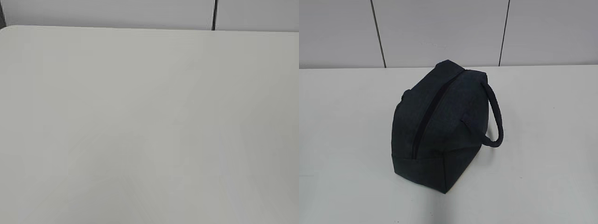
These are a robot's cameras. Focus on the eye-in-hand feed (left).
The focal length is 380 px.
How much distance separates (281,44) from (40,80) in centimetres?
42.0

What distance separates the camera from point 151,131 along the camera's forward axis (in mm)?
520

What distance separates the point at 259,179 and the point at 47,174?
0.251 metres

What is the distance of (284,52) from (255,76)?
0.098m

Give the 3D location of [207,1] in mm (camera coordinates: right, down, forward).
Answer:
(107, -205, 705)

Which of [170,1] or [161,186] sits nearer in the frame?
[161,186]

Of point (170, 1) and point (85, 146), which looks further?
point (170, 1)

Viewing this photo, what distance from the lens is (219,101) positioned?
0.566m

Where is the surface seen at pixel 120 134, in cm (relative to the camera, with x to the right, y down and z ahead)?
(-3.8, 3.0, 51.5)

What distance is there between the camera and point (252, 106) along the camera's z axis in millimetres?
558

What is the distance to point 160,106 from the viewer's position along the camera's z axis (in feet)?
1.833

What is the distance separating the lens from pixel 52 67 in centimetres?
63.6

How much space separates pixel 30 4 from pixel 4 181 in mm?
394

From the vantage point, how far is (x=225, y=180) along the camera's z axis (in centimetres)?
45.5

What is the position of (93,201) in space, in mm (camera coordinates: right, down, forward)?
(-61, 99, 436)

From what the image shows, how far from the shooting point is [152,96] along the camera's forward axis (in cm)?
57.8

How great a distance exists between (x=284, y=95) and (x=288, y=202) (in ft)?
0.654

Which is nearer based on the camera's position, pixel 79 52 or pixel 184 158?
pixel 184 158

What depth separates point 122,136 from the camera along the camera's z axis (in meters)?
0.513

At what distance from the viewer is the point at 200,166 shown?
1.551 feet

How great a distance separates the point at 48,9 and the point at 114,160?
0.388 m
